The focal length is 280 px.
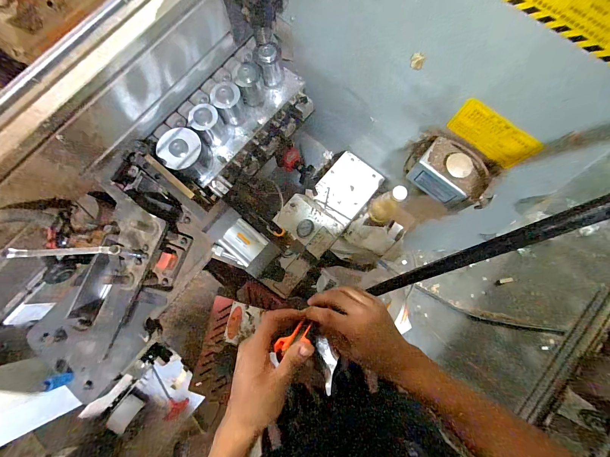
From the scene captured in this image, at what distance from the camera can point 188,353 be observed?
2.111 feet

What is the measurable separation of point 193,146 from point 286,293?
0.46 metres

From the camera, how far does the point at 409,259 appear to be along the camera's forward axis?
158.6 cm

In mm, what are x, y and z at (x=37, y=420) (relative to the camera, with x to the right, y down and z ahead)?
(-589, 423, 619)

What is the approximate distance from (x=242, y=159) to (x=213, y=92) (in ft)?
0.52

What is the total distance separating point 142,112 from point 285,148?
34.3 centimetres

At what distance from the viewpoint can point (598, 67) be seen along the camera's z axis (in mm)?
352

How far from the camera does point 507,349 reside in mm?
1344

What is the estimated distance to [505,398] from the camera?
1.25 metres

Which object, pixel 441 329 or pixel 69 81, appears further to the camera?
pixel 441 329

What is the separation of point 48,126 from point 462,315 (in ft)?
5.59

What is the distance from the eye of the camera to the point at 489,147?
52.4 cm

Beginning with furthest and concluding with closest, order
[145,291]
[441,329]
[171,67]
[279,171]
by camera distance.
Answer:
[441,329] → [279,171] → [145,291] → [171,67]

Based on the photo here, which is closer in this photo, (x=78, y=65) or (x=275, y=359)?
(x=275, y=359)

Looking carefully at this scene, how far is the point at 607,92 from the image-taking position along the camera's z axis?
1.154 ft

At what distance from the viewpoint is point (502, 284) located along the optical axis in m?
1.52

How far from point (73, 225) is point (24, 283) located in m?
0.21

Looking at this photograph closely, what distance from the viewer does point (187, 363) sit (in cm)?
63.8

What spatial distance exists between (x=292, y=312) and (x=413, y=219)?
0.68 meters

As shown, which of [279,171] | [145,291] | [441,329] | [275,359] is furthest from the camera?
[441,329]

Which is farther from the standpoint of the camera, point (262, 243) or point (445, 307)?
point (445, 307)

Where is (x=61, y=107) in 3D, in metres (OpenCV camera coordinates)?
(-0.385, -0.191, 0.445)

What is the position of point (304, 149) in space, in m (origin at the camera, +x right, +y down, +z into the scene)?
(-0.003, -0.289, 1.026)
